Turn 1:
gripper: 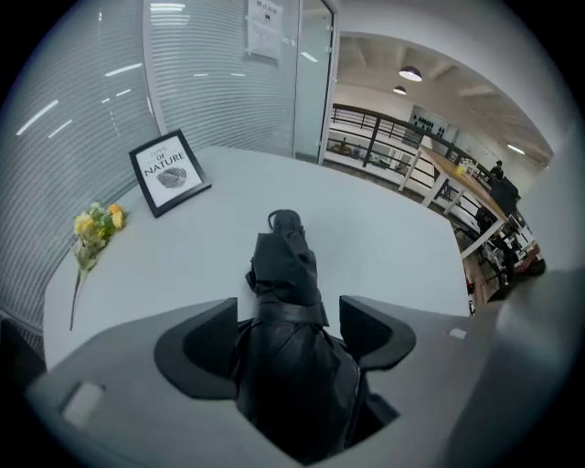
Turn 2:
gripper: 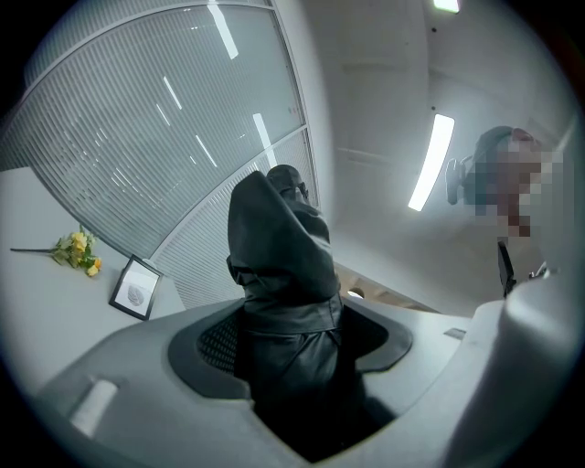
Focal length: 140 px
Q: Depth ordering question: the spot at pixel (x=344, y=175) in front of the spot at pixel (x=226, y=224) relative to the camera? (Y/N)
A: N
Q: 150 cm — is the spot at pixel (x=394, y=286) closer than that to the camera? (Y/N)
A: N
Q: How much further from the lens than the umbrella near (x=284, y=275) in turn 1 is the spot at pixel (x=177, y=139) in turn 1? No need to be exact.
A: ~16 cm
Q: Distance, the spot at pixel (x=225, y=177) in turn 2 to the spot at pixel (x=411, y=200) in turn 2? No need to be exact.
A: ~220 cm
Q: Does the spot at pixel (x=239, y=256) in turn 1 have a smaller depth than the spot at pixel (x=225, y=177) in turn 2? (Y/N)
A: Y
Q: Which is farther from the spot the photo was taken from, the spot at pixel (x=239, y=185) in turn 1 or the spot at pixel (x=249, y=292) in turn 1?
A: the spot at pixel (x=239, y=185) in turn 1
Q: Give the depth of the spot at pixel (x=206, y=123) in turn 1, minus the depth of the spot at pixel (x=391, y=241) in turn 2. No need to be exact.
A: -198 cm
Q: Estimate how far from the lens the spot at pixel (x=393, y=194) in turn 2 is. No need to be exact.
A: ~216 cm
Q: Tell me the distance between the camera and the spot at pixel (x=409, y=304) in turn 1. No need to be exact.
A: ~15 cm
